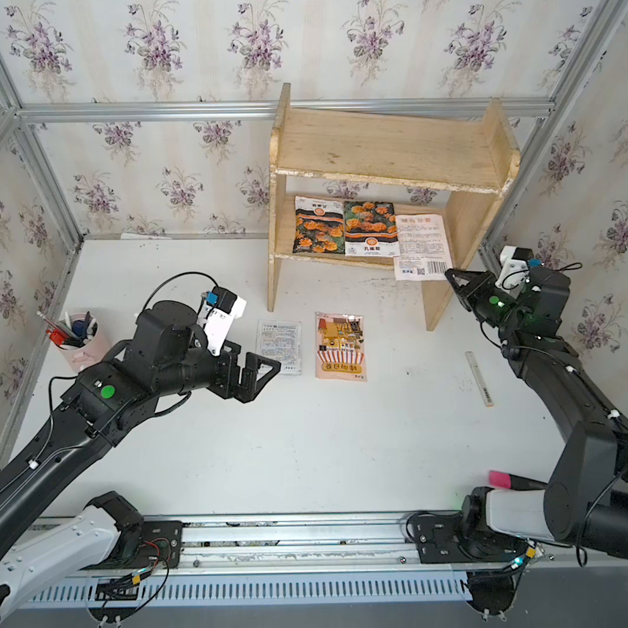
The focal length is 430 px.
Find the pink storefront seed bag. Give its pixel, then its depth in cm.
(339, 339), 101.1 cm
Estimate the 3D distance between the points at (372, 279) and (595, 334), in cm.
48.4
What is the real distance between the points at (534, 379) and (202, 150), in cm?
84.1
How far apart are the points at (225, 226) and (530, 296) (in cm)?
80.5
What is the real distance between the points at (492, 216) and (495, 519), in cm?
47.8
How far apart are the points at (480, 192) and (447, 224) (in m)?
0.24
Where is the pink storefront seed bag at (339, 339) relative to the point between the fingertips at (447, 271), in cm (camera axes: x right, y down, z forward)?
-18.8, 15.6, 15.7
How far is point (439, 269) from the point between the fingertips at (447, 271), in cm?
1.7
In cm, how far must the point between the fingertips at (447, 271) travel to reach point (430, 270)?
3.2
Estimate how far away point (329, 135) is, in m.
0.81
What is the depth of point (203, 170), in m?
1.11
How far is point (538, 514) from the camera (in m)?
0.52
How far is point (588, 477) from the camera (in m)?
0.43
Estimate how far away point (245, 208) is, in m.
1.20
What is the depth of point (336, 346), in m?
1.00
